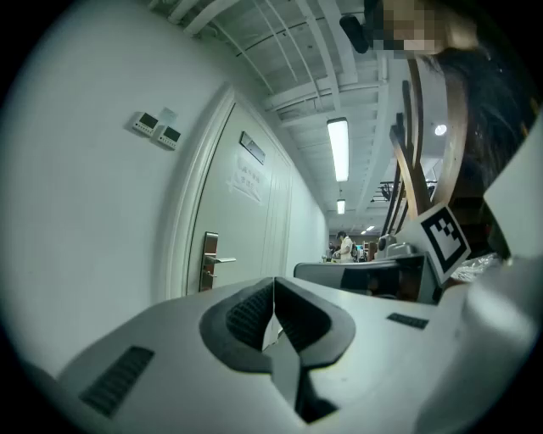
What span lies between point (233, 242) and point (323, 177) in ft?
7.87

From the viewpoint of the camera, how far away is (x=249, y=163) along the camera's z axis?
2.716 ft

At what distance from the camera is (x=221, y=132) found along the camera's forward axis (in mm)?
612

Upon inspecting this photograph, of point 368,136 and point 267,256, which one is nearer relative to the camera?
point 267,256

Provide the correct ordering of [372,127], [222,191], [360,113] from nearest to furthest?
1. [222,191]
2. [360,113]
3. [372,127]

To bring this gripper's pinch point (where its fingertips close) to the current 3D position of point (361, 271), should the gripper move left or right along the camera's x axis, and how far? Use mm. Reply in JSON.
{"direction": "right", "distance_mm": 73}

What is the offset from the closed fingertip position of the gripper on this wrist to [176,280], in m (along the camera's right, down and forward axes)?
(-0.386, 0.199, 0.292)

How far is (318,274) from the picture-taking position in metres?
0.12

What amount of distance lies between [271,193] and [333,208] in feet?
10.74

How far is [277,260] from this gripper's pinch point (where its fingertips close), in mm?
1082

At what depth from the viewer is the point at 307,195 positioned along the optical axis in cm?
213.9

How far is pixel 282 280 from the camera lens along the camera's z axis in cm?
9.9

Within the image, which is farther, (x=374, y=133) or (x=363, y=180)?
(x=363, y=180)

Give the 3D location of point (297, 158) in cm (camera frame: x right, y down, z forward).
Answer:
(36.8, -85.6, 176.3)

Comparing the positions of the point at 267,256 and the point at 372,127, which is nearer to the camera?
the point at 267,256

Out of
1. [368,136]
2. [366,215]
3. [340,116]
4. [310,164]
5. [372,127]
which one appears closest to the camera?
[340,116]

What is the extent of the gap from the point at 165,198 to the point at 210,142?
35.0 centimetres

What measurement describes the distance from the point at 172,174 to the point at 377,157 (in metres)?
2.20

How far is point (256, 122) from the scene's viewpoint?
0.88m

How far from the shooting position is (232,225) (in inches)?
27.59

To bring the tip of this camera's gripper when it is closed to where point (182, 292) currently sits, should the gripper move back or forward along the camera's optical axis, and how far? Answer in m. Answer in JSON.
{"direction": "forward", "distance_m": 0.317}

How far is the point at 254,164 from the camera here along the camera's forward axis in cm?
86.6

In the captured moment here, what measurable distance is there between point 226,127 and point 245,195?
0.43 m

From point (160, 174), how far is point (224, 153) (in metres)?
0.36

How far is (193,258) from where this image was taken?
1.618 ft

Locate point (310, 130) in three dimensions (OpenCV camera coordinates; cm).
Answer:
(49.8, -111.5, 143.1)

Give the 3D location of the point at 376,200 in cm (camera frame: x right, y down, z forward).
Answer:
(313.0, -47.6, 321.9)
